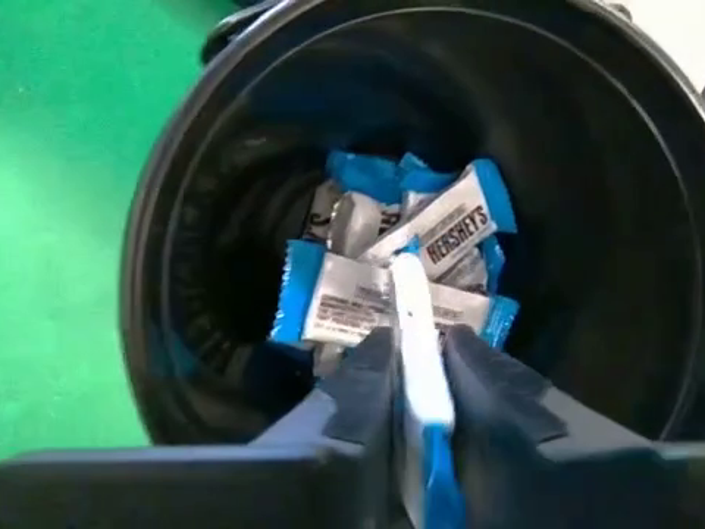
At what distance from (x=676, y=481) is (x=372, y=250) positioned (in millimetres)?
145

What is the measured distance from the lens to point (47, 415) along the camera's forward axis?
7.65 inches

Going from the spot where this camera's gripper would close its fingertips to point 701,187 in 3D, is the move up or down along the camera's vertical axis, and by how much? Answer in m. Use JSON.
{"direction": "up", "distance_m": 0.039}

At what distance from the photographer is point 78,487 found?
35 mm

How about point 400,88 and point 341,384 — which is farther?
point 400,88

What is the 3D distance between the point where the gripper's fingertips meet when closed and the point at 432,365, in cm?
1.9

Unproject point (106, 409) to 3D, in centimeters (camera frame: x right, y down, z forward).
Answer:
(-9.9, 5.9, 19.8)

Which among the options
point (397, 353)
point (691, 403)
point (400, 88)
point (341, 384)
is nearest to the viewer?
point (341, 384)

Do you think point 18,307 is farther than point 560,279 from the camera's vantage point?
Yes

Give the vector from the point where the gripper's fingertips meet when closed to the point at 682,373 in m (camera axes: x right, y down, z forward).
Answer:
(0.076, 0.012, 0.020)

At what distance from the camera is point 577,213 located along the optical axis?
0.527ft

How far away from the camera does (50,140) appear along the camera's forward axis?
0.19 metres

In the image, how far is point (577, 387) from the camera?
157mm

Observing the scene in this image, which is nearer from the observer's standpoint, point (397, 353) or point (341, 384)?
point (341, 384)

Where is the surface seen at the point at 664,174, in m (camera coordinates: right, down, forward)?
(0.088, -0.025, 0.128)

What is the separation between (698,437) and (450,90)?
12.3cm

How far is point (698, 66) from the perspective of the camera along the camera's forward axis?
0.24 m

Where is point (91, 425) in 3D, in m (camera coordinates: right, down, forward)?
(-0.104, 0.065, 0.197)

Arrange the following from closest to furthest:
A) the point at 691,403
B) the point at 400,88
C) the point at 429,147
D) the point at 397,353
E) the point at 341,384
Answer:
1. the point at 341,384
2. the point at 397,353
3. the point at 691,403
4. the point at 400,88
5. the point at 429,147

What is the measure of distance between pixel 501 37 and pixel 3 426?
8.81 inches

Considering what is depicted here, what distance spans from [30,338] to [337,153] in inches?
5.54

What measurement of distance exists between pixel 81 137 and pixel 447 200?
0.15 meters

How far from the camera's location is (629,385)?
141 millimetres

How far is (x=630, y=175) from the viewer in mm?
137

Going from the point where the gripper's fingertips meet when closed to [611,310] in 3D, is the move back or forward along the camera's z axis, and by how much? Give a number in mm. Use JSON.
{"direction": "forward", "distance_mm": 46}

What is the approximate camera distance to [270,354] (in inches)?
6.92

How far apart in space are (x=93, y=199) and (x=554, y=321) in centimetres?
18.7
